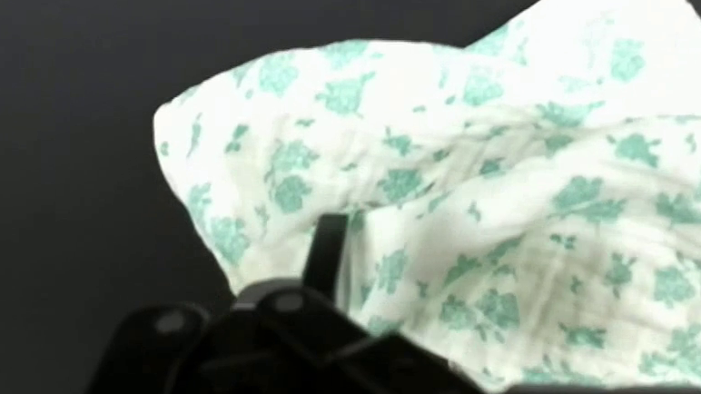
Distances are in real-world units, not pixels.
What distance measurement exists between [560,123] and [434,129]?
0.129ft

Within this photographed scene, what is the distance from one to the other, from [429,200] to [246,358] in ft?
0.363

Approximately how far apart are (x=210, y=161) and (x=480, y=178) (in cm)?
8.4

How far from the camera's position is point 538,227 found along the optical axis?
0.682 ft

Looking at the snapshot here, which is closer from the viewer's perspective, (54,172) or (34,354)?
(54,172)

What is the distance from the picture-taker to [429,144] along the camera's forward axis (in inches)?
8.27

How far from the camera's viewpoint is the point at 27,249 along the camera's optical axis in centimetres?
25.4

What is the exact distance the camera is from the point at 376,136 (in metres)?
0.209

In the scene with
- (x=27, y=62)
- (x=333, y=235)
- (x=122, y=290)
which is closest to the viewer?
(x=333, y=235)

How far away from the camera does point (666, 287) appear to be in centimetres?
20.4

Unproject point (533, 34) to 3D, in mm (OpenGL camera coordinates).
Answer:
(57, 51, -201)

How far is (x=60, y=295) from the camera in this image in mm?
262

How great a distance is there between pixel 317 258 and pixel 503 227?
91 millimetres

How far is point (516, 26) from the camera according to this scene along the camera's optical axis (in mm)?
201

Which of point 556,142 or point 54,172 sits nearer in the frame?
point 556,142

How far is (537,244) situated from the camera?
8.23 inches

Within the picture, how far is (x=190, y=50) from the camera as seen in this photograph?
217mm

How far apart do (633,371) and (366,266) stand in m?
0.092

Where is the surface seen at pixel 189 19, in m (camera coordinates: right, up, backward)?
(-0.050, 0.056, -0.212)

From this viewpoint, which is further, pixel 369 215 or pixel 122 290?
pixel 122 290

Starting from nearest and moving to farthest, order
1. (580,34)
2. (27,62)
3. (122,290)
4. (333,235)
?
(333,235), (580,34), (27,62), (122,290)

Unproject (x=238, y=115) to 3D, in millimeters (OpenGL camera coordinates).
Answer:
(-34, 25, -208)
